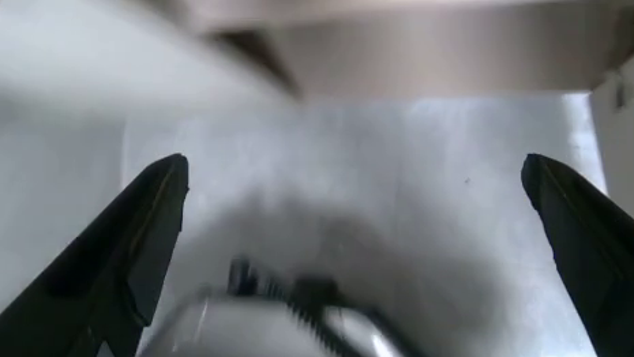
How far away from the viewer does the point at (331, 237) sit?
A: 441 mm B: 756 mm C: 1294 mm D: 2215 mm
B

How far away from the viewer does the point at (326, 341) sit?
A: 517 mm B: 354 mm
A

How far away from the viewer does the point at (323, 203) sit?
A: 1540 mm B: 760 mm C: 6318 mm D: 3119 mm
B

How far away from the viewer does the point at (186, 345) sit?
A: 1013 mm B: 571 mm
B

How far away from the viewer does the point at (443, 41) sit?
A: 2676 mm B: 274 mm C: 1252 mm D: 586 mm
D

How far away from the viewer does the point at (532, 47) sit?
A: 266 mm B: 1151 mm C: 553 mm
C

If I'm looking through this camera, how far away is the point at (627, 101)?
A: 442 mm B: 805 mm C: 242 mm D: 133 mm
A

